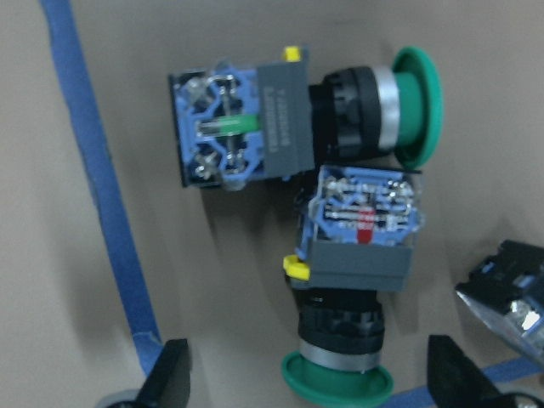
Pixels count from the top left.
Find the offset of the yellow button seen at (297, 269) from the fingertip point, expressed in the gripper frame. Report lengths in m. I'd say 0.005 m to the left, 0.041 m up and 0.030 m back.
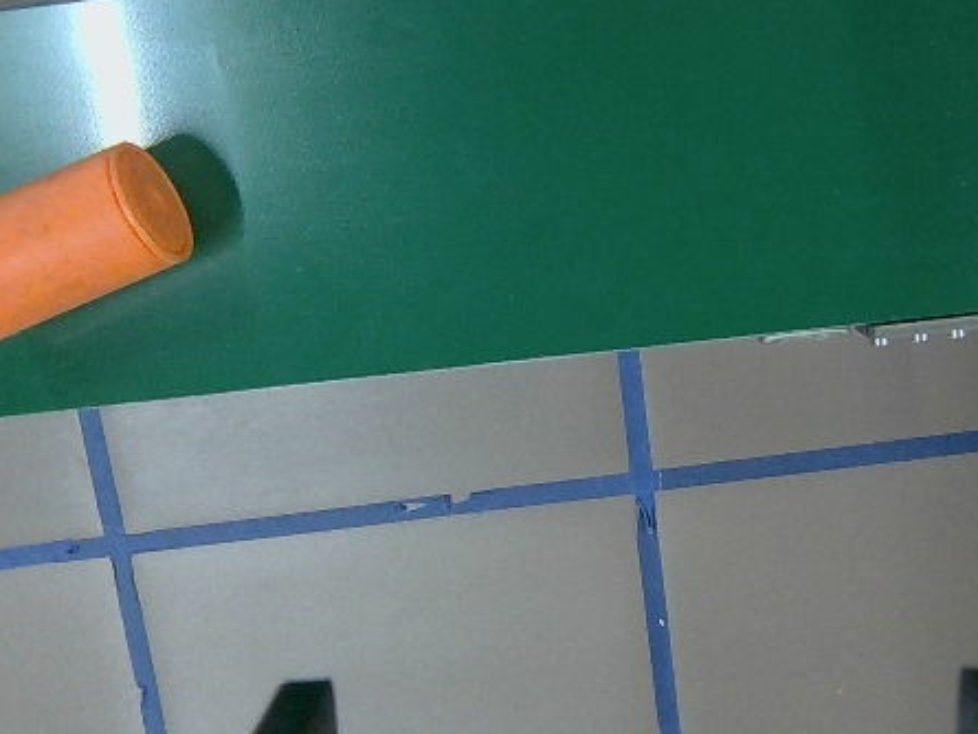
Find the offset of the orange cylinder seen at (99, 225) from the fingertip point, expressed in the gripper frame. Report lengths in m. I'd say 0.174 m to the left, 0.072 m up and 0.204 m forward.
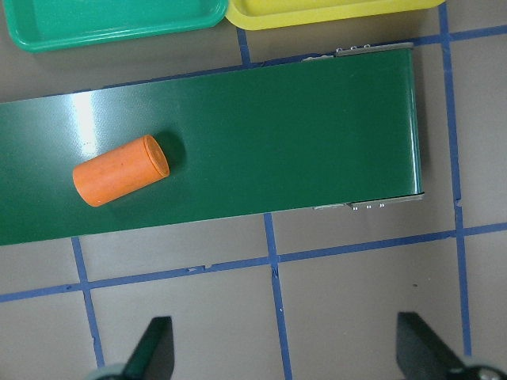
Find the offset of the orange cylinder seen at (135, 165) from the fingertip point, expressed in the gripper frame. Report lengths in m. I'd say 0.130 m to the left, 0.059 m up and 0.208 m forward.
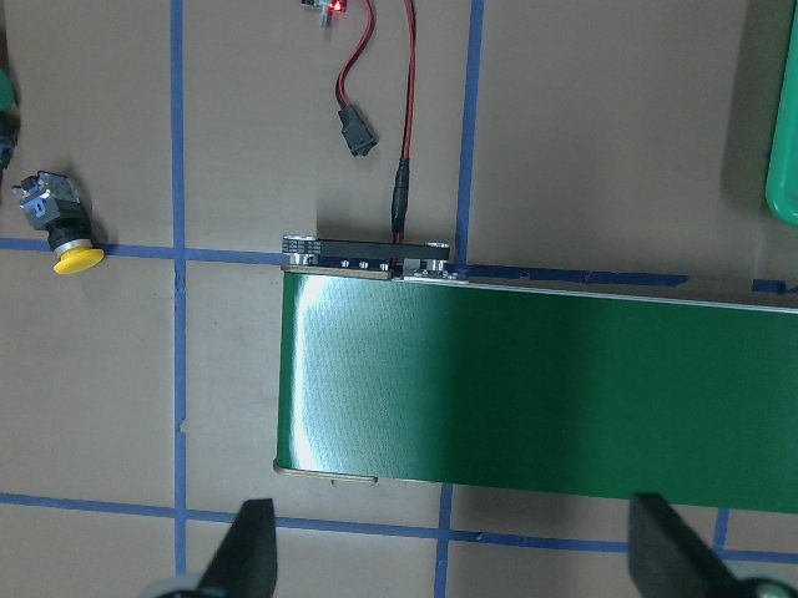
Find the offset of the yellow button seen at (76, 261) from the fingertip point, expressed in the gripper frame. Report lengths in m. I'd say 0.274 m to the left, 0.055 m up and 0.306 m forward.
